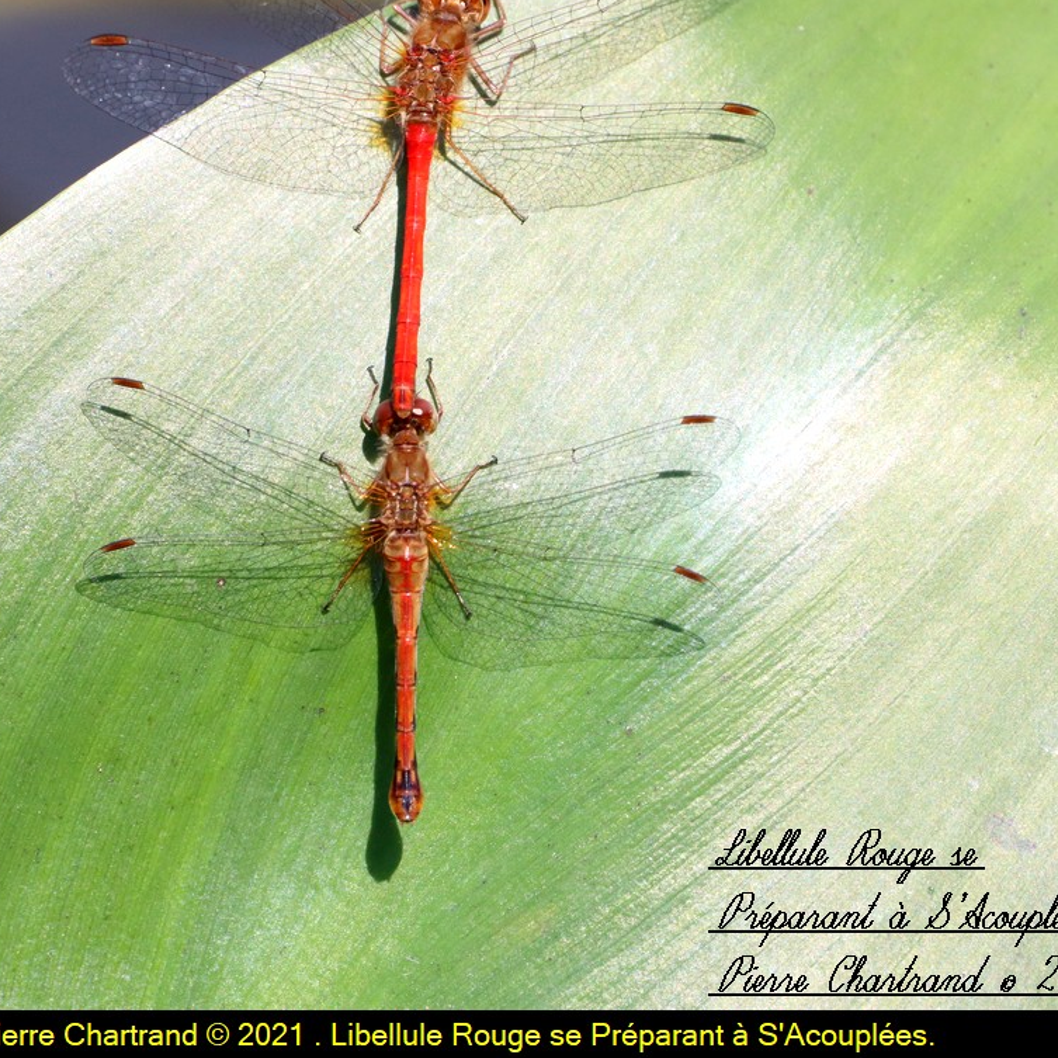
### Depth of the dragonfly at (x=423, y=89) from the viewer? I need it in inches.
I'd say 3.7in.

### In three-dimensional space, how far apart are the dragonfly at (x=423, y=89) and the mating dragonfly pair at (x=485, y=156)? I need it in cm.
I get 0.7cm.

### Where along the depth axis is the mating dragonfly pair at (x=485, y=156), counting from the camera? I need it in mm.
Approximately 94mm.

